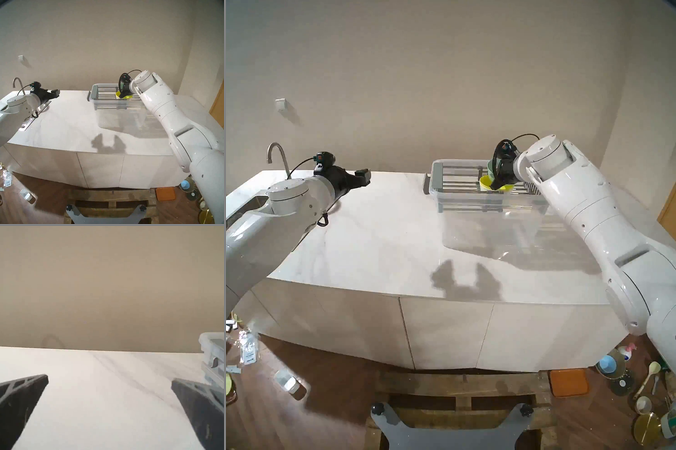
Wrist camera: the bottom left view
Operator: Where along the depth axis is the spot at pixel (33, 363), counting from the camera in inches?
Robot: 26.3 inches
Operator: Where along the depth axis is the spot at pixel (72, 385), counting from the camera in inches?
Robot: 22.6 inches
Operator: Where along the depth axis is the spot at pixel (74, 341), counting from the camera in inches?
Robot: 41.6 inches
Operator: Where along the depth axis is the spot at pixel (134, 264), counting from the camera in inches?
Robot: 36.4 inches
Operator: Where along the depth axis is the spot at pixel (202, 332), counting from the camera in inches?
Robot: 44.1 inches
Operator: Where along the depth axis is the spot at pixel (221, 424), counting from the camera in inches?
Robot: 2.6 inches
